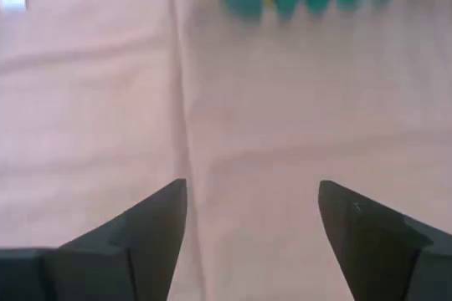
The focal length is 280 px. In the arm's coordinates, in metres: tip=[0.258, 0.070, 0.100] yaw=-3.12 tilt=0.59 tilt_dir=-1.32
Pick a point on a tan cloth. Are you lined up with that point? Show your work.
Tan cloth: pixel (133, 93)
Going straight down, the gripper lands at: (266, 202)
Error right in the picture ≈ -0.114 m
Error up in the picture ≈ 0.094 m
Picture right, in the arm's axes = (cos(yaw), sin(yaw)) = (cos(-3.12), sin(-3.12)) = (-1.000, -0.022)
Picture up, in the arm's axes = (-sin(yaw), cos(yaw)) = (0.022, -1.000)
Move = error right · picture right + error up · picture up = -0.114 · (-1.000, -0.022) + 0.094 · (0.022, -1.000) = (0.116, -0.091) m
Goal = tip + move = (0.258, 0.070) + (0.116, -0.091) = (0.374, -0.021) m
Length of the move = √(0.116² + (-0.091)²) = 0.147 m
Lined up (within 0.02 m)? 0.147 ≥ 0.02, so no
